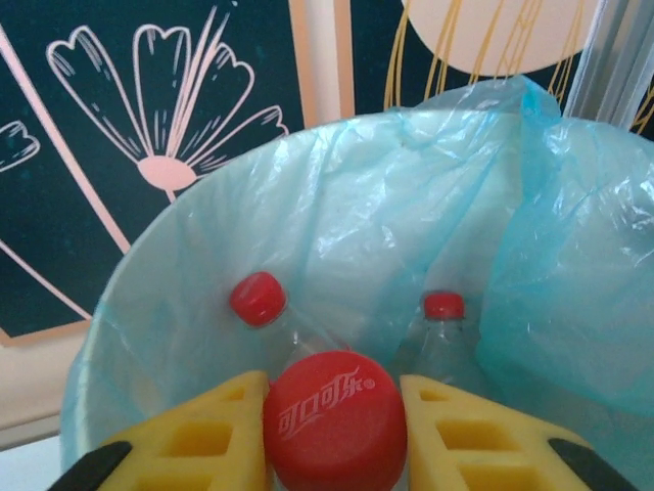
A laser rangefinder at the camera fires one pulse that strikes both the red cap at 332,420 and the liner at 409,205. Does the reflection off the red cap at 332,420 come back earlier?
yes

If they were matching objects, which would take up more pixels in this wrist-camera shot, the red cap at 332,420 or the liner at 409,205?
the red cap

